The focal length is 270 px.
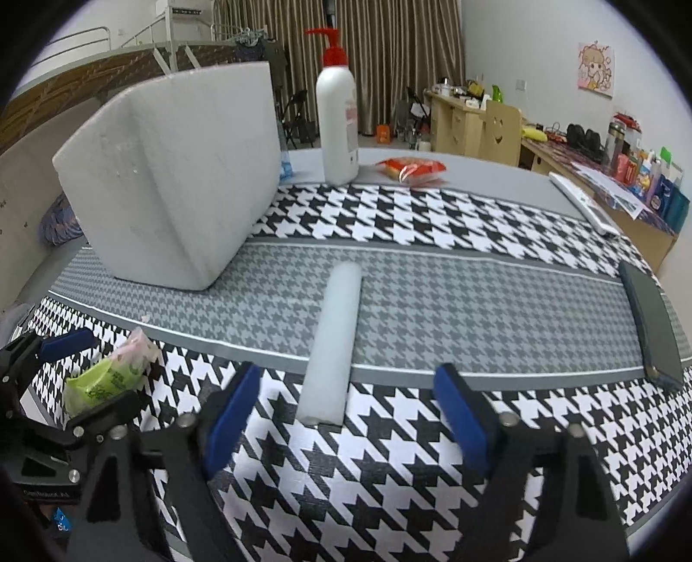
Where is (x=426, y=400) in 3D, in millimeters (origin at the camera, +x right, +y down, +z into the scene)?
(41, 55, 126)

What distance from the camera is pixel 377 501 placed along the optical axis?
93mm

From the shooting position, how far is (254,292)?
0.612ft

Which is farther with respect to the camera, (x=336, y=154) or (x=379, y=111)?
(x=379, y=111)

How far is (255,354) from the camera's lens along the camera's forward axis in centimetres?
15.0

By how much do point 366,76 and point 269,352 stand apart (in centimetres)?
375.2

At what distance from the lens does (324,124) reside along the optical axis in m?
0.245

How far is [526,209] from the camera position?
26.5 centimetres

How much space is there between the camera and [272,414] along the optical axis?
0.410ft

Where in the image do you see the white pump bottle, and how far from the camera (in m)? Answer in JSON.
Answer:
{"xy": [337, 117], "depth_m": 0.238}

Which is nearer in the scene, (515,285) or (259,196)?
(515,285)

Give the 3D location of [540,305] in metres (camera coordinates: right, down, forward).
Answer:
(0.147, 0.008, 0.162)

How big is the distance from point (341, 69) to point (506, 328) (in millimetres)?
291

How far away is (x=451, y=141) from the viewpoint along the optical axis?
1.655 metres

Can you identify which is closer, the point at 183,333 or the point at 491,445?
the point at 491,445

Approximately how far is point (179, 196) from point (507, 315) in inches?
9.13

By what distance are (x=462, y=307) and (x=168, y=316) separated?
0.713 feet

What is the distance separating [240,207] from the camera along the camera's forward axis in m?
0.213
